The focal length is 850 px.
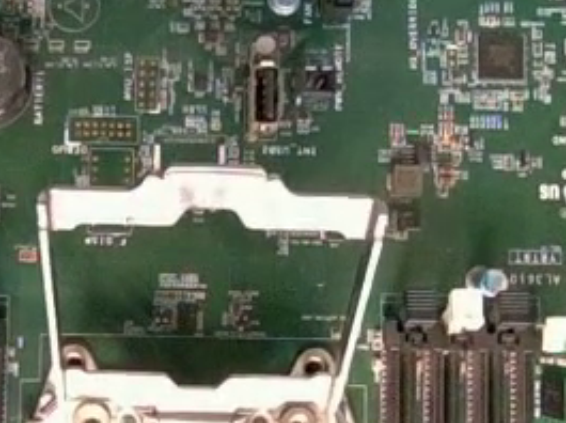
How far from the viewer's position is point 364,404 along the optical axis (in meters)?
0.197

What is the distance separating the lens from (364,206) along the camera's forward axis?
0.496ft

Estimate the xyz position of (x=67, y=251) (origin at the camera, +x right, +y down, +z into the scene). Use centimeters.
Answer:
(-5.0, 0.9, 19.3)

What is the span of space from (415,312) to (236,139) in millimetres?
57

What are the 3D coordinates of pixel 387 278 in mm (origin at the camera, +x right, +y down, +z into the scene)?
(24, 16, 202)

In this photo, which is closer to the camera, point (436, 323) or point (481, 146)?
point (436, 323)

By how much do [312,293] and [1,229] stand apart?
0.244 feet

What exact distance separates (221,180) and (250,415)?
2.64 inches

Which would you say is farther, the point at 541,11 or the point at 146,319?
the point at 541,11

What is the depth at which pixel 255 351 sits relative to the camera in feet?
0.643

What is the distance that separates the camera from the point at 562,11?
0.709 feet

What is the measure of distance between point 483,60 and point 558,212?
40mm

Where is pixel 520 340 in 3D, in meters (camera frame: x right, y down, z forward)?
(0.050, 0.028, 0.189)

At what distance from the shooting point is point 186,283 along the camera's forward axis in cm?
19.6

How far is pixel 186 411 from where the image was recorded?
0.185m

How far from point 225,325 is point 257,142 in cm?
4.4

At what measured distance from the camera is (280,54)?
20.3 cm

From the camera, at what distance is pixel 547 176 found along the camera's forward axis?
0.211m

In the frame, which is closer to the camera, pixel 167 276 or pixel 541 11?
pixel 167 276

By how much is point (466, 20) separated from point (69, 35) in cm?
9.5

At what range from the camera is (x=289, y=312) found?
7.80 inches
